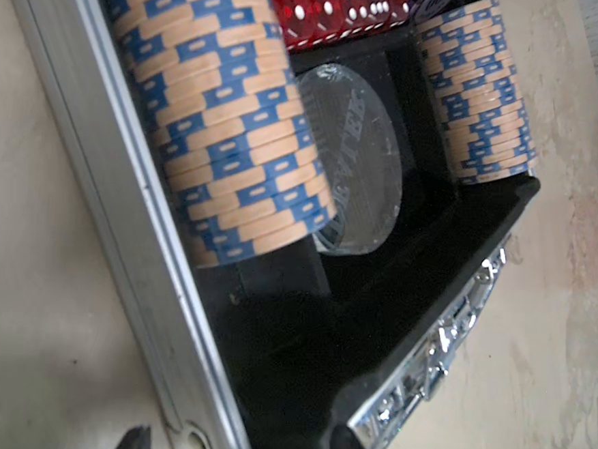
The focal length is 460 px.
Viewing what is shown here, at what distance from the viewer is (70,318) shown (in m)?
0.103

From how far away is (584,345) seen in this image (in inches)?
14.52

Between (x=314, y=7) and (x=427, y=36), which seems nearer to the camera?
(x=314, y=7)

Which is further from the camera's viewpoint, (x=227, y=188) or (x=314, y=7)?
(x=314, y=7)

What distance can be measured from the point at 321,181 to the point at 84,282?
61 mm

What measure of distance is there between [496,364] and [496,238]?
10.9 cm

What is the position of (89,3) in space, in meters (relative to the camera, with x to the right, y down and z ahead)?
(-0.040, -0.039, 0.079)

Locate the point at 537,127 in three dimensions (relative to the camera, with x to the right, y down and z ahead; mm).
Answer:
(170, -68, 352)

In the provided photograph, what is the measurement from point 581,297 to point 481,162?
0.223m

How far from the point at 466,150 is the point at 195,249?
149 millimetres

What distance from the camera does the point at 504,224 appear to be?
0.189m

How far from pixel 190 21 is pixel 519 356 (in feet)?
0.881

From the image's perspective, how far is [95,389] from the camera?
0.106 m

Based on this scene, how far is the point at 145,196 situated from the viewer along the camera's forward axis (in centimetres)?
8.6

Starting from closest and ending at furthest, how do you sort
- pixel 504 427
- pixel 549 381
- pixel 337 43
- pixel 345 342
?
pixel 345 342, pixel 337 43, pixel 504 427, pixel 549 381

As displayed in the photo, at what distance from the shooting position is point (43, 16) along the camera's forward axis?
3.52 inches

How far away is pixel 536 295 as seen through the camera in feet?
1.031

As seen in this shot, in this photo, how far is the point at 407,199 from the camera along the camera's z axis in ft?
0.694

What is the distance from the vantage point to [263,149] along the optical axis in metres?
0.097

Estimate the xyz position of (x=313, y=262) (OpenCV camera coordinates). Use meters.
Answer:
(0.003, 0.010, 0.133)

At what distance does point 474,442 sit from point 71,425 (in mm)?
198

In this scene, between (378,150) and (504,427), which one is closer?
(378,150)

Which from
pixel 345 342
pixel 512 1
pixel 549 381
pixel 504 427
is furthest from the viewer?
pixel 512 1
